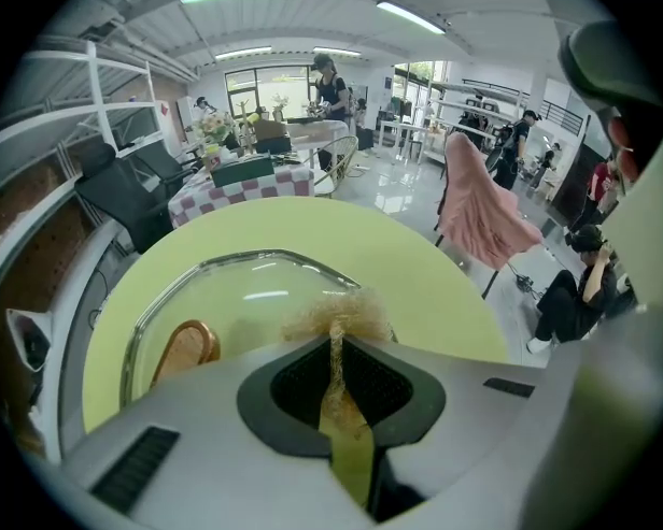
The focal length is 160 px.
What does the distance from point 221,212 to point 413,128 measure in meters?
3.877

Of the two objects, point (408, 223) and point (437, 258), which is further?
point (408, 223)

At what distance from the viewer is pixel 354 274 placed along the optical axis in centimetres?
19.5

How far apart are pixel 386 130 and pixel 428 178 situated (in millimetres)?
1999

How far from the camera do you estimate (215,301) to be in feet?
0.548

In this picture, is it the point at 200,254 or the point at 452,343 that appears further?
the point at 200,254

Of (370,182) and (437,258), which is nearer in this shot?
(437,258)

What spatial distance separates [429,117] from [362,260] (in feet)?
16.137

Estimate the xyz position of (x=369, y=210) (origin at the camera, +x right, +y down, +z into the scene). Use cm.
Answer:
(7.1, -10.2, 28.8)

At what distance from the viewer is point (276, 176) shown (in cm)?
59.0

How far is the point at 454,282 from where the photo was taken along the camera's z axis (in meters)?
0.184

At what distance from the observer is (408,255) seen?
214 millimetres

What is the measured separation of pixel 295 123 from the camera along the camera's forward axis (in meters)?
1.136

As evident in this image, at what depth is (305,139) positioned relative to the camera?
50.72 inches

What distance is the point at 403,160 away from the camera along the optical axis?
302.0 centimetres

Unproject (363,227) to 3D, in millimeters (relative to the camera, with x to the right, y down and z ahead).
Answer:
(51, -61, 255)

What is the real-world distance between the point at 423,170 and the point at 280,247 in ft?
11.936

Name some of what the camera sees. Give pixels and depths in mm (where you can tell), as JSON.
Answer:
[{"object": "scrubber", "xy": [339, 309]}, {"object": "lid", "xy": [236, 298], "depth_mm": 171}]
